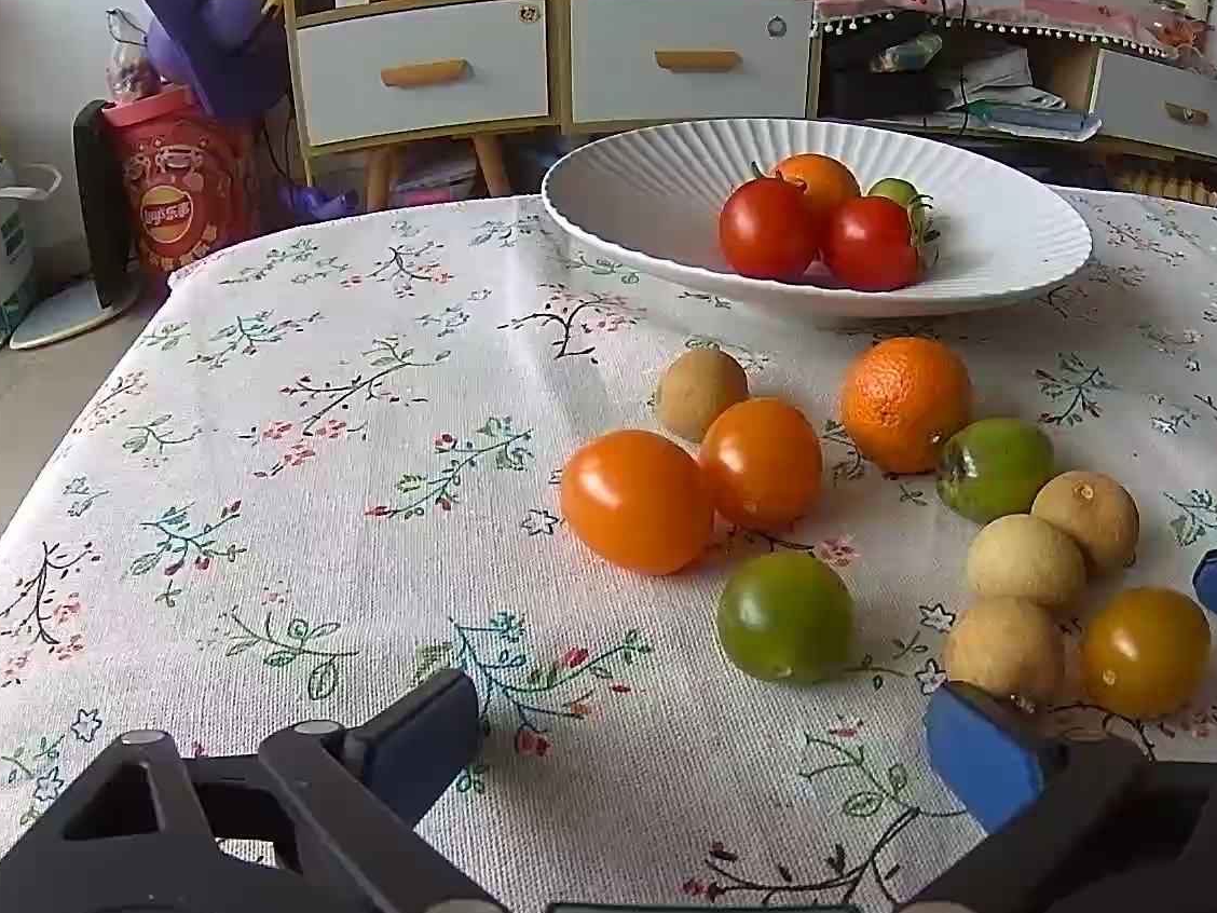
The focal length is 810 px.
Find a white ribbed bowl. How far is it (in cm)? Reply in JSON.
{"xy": [1008, 217], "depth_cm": 29.7}
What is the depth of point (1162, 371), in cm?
26.7
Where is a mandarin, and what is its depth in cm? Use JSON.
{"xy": [905, 404], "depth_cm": 19.7}
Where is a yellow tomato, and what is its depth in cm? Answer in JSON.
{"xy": [1146, 652], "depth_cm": 14.1}
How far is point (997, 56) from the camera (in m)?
1.138
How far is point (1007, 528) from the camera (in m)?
0.169
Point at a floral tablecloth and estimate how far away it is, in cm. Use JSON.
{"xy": [296, 454], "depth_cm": 21.6}
